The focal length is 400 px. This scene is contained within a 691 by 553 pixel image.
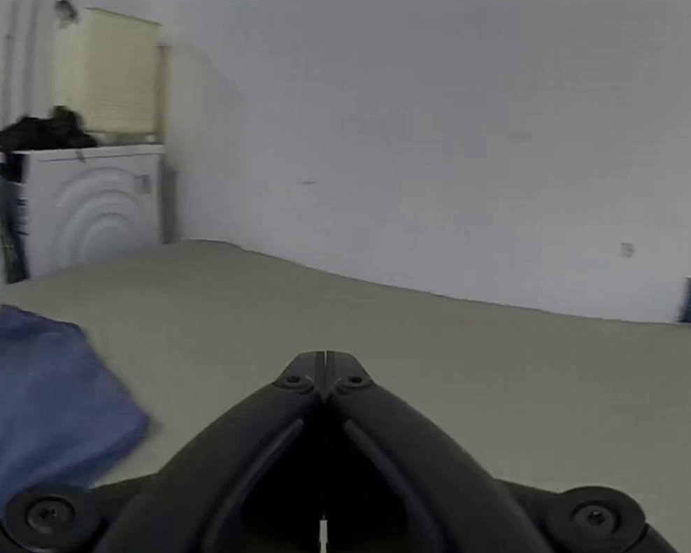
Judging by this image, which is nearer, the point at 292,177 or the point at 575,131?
the point at 575,131

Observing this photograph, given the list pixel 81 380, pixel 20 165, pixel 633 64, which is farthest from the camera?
pixel 20 165

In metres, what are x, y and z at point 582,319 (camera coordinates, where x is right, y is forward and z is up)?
(0.626, 0.952, -0.145)

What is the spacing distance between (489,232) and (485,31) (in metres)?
0.565

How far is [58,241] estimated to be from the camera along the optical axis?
101.6 centimetres

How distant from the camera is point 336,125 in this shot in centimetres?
115.6

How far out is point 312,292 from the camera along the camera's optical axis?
107.1 cm

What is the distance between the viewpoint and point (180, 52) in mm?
1315

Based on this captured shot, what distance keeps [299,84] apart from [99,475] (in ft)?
3.840

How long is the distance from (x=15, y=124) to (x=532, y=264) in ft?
5.523

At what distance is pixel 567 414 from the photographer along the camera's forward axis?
579 mm

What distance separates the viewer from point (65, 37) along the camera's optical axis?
39.10 inches

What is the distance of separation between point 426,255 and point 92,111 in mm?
1199

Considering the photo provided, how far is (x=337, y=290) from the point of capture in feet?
3.608

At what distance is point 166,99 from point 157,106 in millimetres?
77

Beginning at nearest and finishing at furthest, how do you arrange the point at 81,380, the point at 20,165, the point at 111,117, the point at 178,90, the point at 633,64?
the point at 81,380 → the point at 633,64 → the point at 20,165 → the point at 111,117 → the point at 178,90

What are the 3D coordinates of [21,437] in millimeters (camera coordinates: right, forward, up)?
(-424, 401, -251)

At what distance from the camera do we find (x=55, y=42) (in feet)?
3.349

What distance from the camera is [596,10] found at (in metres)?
0.759

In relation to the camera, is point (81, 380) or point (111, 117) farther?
point (111, 117)

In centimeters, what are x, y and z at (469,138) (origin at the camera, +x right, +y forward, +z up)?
(34.9, 101.5, 36.8)

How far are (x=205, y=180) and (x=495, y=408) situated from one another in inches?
49.90
